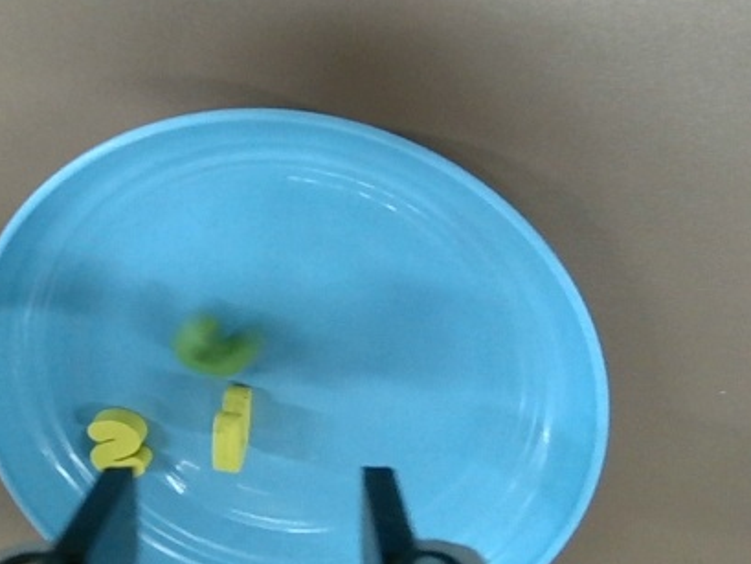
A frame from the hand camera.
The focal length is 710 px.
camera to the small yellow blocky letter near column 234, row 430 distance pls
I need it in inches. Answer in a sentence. From the viewpoint of this photo, the small yellow blocky letter near column 234, row 430 is 9.0 in away.
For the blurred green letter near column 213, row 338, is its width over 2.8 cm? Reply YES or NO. NO.
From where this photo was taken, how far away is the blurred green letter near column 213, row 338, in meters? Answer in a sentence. The depth of the blurred green letter near column 213, row 338 is 0.233 m.
